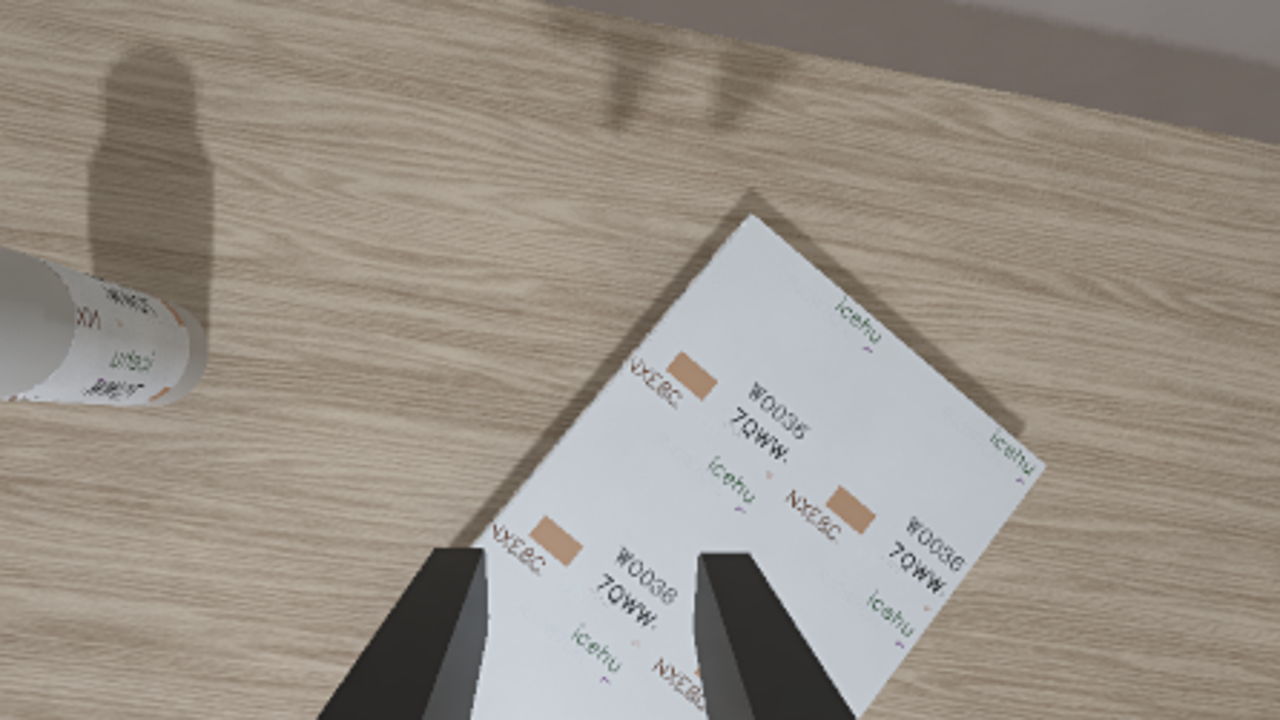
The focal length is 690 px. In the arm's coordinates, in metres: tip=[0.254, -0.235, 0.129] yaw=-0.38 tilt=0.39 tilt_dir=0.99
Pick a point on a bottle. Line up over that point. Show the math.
Bottle: at (18, 328)
Spot straight below the gripper: (556, 482)
Gap right in the image: about -0.139 m
Gap up in the image: about 0.044 m
Image right, in the arm's axes = (cos(yaw), sin(yaw)) = (cos(-0.38), sin(-0.38)) = (0.929, -0.371)
Image up, in the arm's axes = (-sin(yaw), cos(yaw)) = (0.371, 0.929)
Move = gap right * image right + gap up * image up = -0.139 * (0.929, -0.371) + 0.044 * (0.371, 0.929) = (-0.113, 0.092) m
Target = tip + move = (0.254, -0.235) + (-0.113, 0.092) = (0.141, -0.143) m
Distance to move = sqrt((-0.113)^2 + 0.092^2) = 0.146 m
Lined up to begin with (within 0.02 m)? 0.146 >= 0.02, so no
